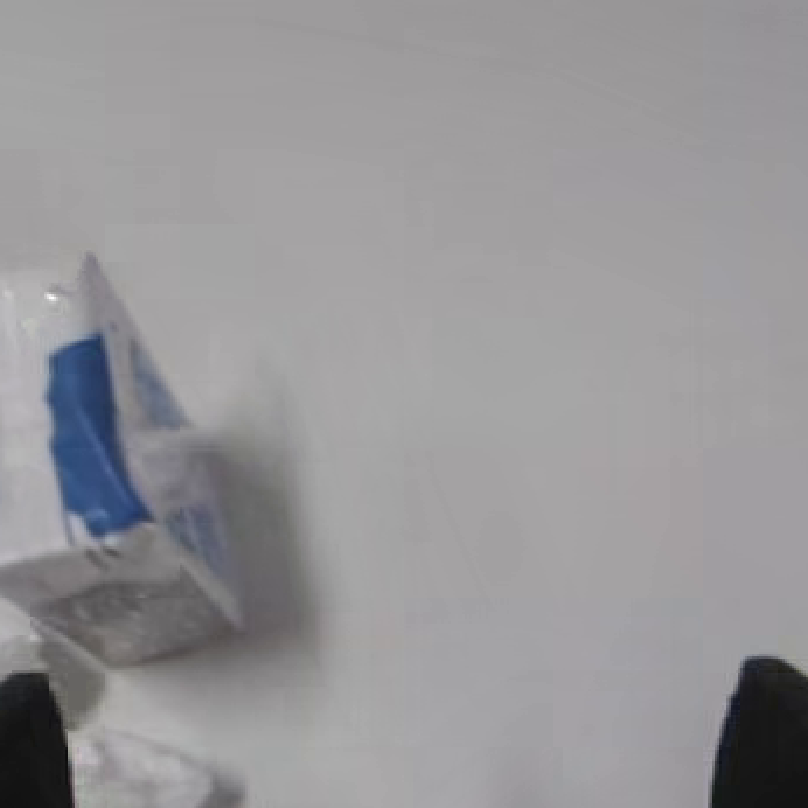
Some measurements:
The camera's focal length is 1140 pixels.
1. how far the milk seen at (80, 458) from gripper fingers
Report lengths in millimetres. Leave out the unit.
124
